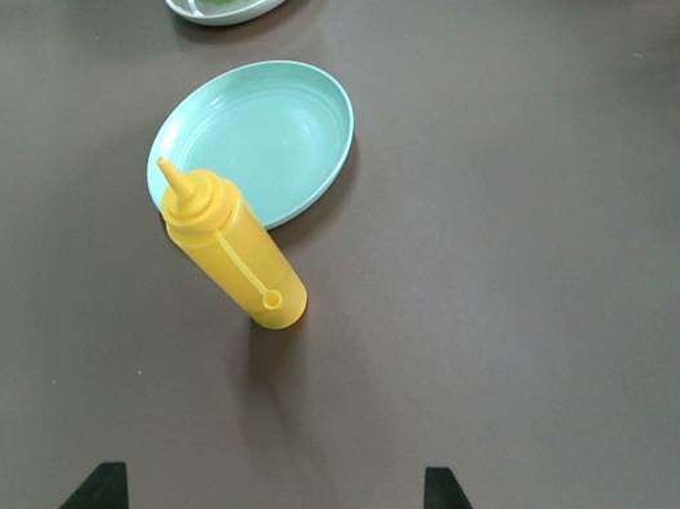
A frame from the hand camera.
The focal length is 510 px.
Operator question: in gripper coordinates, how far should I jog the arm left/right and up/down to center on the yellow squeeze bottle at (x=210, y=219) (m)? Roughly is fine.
left by 0.04 meters, then up by 0.09 meters
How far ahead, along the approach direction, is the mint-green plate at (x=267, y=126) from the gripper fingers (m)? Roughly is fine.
approximately 0.34 meters
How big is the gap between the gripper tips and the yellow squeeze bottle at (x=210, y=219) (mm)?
approximately 150 millimeters
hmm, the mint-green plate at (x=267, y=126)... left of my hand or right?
left
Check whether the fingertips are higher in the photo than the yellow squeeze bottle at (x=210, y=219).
no
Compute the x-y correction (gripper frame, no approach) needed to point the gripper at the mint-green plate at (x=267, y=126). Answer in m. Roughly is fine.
left by 0.03 meters, then up by 0.18 meters
